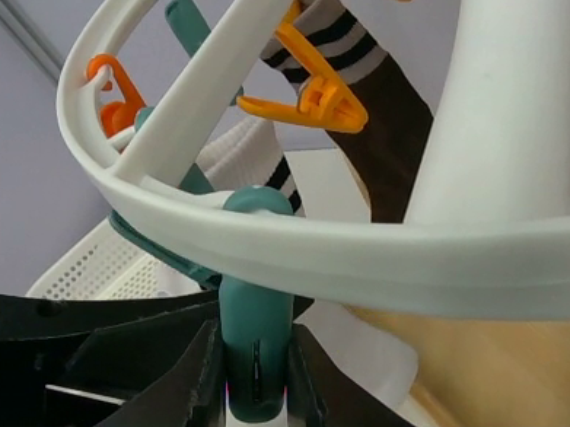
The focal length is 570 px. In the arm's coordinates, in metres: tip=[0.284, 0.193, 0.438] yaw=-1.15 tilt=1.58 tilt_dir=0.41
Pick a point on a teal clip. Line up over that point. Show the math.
Teal clip: at (255, 314)
Where the gripper would land: (257, 337)
Gap right in the picture ~ 0.012 m
Gap up in the picture ~ -0.012 m, ignoring height (the point only appears above the landing spot because of the viewpoint)
Picture right, in the arm's axes = (cos(yaw), sin(yaw)) = (cos(-1.15), sin(-1.15)) = (0.408, -0.913)
Picture up, in the arm's axes = (-sin(yaw), cos(yaw)) = (0.913, 0.408)
Move = gap right * picture right + gap up * picture up = 0.012 * (0.408, -0.913) + (-0.012) * (0.913, 0.408) = (-0.006, -0.016) m
Target = tip + move = (0.284, 0.193) + (-0.006, -0.016) = (0.278, 0.177) m
Length of the move = sqrt((-0.006)**2 + (-0.016)**2) = 0.017 m
Lined up to begin with (within 0.02 m)? 0.017 < 0.02, so yes
